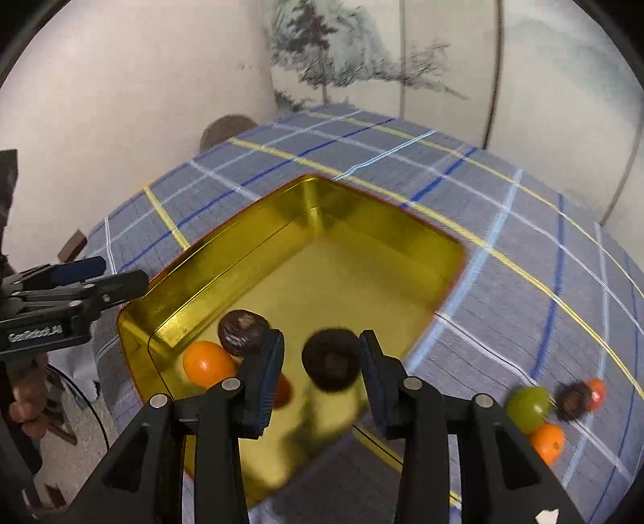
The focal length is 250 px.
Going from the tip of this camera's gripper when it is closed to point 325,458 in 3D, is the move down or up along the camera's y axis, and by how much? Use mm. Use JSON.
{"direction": "down", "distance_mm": 83}

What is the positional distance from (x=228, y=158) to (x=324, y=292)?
0.356 meters

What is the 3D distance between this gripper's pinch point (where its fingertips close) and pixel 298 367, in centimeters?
5.4

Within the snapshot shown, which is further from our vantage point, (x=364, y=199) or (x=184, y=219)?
(x=184, y=219)

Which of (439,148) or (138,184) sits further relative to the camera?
(138,184)

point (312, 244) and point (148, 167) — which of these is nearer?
point (312, 244)

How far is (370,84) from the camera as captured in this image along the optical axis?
92.2cm

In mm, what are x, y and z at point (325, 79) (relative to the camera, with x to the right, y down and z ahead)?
(31, -1073, 1062)

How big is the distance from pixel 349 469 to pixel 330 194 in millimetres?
238

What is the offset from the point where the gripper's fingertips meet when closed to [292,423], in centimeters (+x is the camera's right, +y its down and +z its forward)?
(-1.9, 6.5, 1.5)

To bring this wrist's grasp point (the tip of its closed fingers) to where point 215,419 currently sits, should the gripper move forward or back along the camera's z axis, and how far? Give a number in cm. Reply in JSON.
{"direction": "back", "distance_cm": 7.3}

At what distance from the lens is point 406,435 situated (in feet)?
0.197

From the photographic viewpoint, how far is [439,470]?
0.039 metres

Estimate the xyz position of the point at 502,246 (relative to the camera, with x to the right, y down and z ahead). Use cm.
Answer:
(20.5, -3.1, 22.2)

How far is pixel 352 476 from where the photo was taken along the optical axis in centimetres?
11.8

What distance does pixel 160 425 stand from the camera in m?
0.050

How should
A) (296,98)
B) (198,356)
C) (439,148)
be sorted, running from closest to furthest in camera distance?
(198,356) < (439,148) < (296,98)

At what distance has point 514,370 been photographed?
142mm

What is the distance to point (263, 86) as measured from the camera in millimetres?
1350

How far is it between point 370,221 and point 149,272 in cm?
25.7

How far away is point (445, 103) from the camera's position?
0.668m

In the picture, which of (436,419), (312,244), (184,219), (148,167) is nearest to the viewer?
(436,419)

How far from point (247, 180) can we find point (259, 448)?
33.9 cm

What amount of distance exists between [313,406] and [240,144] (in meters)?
0.497

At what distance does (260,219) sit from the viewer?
230mm

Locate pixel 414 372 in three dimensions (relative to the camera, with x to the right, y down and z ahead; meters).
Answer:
(0.068, 0.071, 0.159)

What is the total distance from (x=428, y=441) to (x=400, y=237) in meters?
0.187
